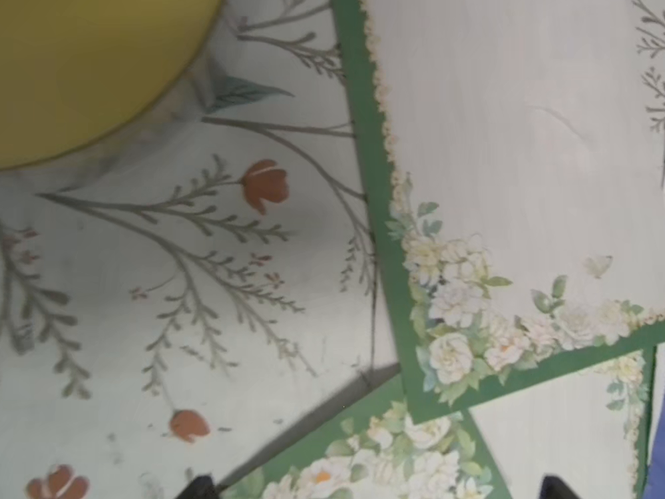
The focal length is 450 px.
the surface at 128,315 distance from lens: 14.2 centimetres.
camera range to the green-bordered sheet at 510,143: 16.2 centimetres.
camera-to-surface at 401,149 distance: 15.5 centimetres.
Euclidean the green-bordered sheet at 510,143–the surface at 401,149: 4.3 centimetres.
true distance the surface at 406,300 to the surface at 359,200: 3.6 centimetres.
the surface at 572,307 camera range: 16.5 centimetres.
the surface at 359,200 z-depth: 15.3 centimetres.
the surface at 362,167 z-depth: 15.3 centimetres.
